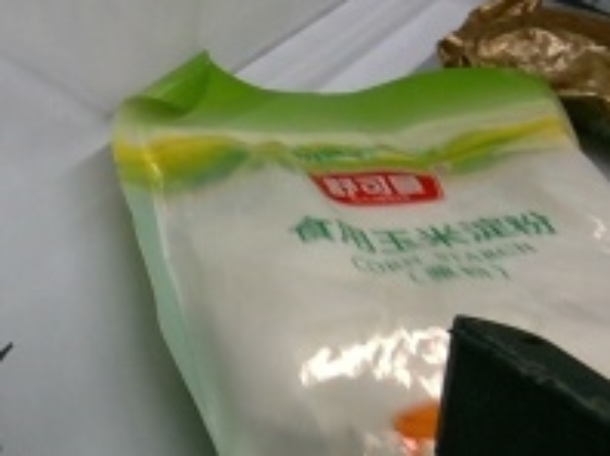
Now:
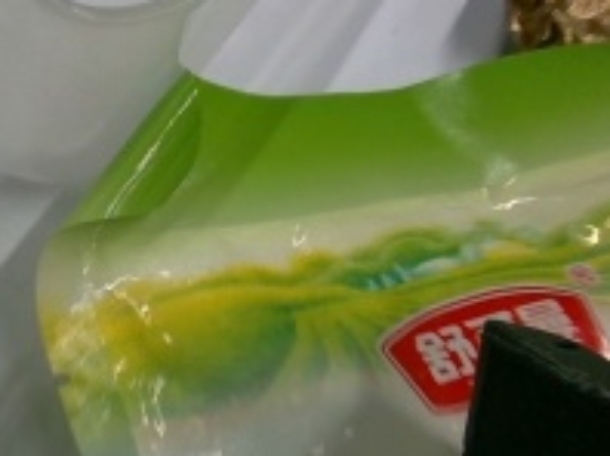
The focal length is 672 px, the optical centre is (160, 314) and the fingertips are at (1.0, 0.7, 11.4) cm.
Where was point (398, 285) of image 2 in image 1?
[319, 161]
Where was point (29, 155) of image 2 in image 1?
[118, 92]
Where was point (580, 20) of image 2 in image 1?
[484, 56]
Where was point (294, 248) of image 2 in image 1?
[261, 140]
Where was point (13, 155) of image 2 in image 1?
[110, 92]
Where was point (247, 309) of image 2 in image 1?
[223, 147]
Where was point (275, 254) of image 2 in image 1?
[250, 139]
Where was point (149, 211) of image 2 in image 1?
[180, 119]
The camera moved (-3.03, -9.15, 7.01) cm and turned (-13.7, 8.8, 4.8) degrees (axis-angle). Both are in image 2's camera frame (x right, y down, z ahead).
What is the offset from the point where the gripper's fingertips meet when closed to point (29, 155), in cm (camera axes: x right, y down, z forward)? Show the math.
In image 1: (118, 92)
Lens distortion: small
With the camera's turn undone = (118, 92) rotated by (13.7, -8.8, -4.8) degrees = (-28, -105)
Parallax in y = -105 - 155 = -260 px
Pixels from centre = -105 - 314 = -419 px
Depth = (focal length · move down - pixels from centre · move ahead) / parallax = (672 · (-9.15) - (-419) · 7.01) / (-260) = (-6148.8 - (-2937.19)) / (-260) = -3211.61 / (-260) = 12.4 cm
Right of the camera = (x - centre x) · depth / focal length = (29 - 160) · 12.4 / 672 = -2.4 cm
Down from the camera = (y - centre y) · depth / focal length = (155 - 314) · 12.4 / 672 = -2.9 cm
Offset = (right, down, depth) - fingertips = (-2.4, -2.9, 12.4) - (1.0, 0.7, 11.4) = (-3.4, -3.6, 1.0) cm
Would the fingertips close on that exact spot? no
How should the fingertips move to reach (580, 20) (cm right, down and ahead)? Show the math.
In image 1: (484, 56)
Lens distortion: small
With the camera's turn undone = (484, 56) rotated by (13.7, -8.8, -4.8) degrees = (368, -153)
Parallax in x = 368 - 580 = -212 px
Pixels from centre = 368 - 160 = 208 px
Depth = (focal length · move right - pixels from centre · move ahead) / parallax = (672 · (-3.03) - 208 · 7.01) / (-212) = (-2036.16 - 1458.08) / (-212) = -3494.24 / (-212) = 16.5 cm
Right of the camera ≈ 10.5 cm
Down from the camera ≈ -7.3 cm
Offset = (right, down, depth) - fingertips = (10.5, -7.3, 16.5) - (1.0, 0.7, 11.4) = (9.5, -8.0, 5.1) cm
Would the fingertips close on that exact spot? no
